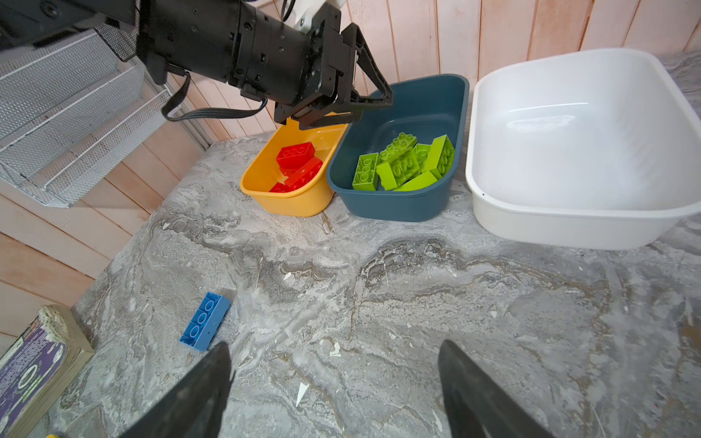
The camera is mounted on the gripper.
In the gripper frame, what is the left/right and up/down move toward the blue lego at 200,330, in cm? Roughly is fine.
left: 18 cm, then down: 18 cm
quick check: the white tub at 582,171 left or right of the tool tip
right
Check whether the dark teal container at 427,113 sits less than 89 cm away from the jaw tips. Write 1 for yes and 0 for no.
1
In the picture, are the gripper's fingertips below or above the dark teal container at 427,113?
below
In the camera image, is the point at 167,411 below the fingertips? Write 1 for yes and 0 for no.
1
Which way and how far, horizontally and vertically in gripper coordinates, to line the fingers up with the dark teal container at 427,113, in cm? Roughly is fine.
right: 16 cm, then up: 5 cm
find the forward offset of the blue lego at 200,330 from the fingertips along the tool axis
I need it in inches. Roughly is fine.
~6 in
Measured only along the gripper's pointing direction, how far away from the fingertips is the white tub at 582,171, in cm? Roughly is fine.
~21 cm
